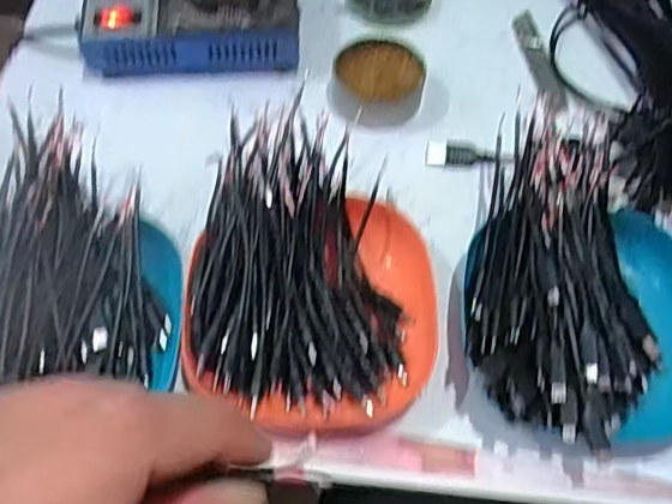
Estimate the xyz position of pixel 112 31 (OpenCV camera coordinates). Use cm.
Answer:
(-15.1, -14.9, 46.3)

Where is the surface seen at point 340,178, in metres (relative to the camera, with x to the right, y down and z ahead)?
(0.003, -0.044, 0.408)

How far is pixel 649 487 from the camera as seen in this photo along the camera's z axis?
36.8 centimetres

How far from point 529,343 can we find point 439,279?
79 mm

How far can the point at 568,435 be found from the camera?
1.133ft

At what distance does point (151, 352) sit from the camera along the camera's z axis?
15.14 inches

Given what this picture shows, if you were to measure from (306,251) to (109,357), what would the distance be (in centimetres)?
12.4

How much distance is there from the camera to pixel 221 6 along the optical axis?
1.565ft

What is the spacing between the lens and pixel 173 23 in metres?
0.467

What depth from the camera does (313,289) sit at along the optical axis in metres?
0.390

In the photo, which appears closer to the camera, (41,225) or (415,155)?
(41,225)

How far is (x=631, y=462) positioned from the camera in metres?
0.372

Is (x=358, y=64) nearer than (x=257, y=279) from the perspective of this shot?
No

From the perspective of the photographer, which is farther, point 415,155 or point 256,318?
point 415,155

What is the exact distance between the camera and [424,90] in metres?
0.494

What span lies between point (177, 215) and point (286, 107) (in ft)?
0.329

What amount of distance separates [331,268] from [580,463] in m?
0.173

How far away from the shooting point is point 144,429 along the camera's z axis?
0.137 metres

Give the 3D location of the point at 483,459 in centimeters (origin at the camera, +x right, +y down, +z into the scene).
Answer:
(8.0, 11.2, 37.2)

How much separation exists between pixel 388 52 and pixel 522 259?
0.621 feet

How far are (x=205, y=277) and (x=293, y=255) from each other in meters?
0.051
